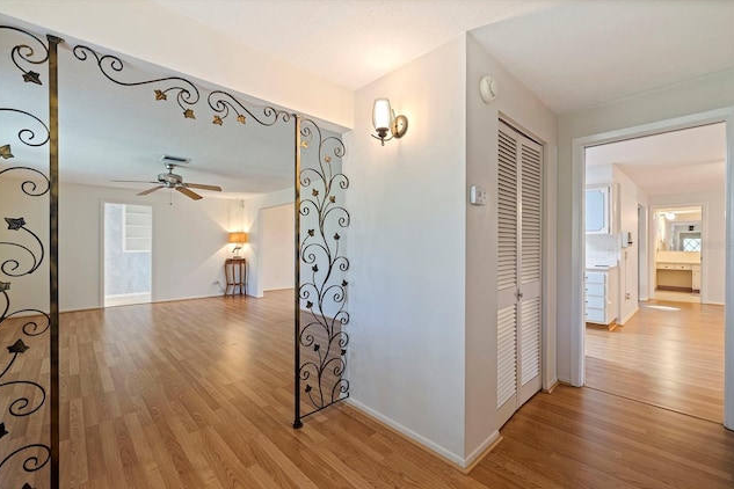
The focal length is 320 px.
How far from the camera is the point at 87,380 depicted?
3047 mm

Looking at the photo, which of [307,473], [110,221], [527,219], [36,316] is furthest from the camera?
[110,221]

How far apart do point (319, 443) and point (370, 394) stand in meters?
0.52

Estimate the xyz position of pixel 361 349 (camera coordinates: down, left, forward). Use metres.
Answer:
(0.85, 0.05, 2.56)

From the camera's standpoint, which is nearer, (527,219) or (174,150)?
(527,219)

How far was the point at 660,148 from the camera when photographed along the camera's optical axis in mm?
4016

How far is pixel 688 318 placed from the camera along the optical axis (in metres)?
5.49

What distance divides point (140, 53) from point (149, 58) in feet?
0.12

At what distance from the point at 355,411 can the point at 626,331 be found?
4.56 metres

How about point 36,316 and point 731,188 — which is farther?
point 36,316

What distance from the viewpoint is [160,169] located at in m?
5.07

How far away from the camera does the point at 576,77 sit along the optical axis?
2375 mm

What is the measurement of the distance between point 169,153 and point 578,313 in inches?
200

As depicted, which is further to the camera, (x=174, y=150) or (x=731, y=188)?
(x=174, y=150)

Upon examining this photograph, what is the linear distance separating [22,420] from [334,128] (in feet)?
10.7

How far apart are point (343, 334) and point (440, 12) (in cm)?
237

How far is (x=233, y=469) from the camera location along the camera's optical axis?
6.11 ft

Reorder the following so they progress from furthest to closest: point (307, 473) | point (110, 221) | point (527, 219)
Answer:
point (110, 221), point (527, 219), point (307, 473)

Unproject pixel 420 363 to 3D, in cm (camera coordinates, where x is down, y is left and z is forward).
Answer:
(79, -36, 211)

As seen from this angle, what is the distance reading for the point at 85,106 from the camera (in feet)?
9.02

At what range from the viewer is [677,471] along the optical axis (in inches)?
73.5

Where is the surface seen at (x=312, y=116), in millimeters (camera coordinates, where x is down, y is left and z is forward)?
(-977, 414, 2404)

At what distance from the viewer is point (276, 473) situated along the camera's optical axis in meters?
1.84
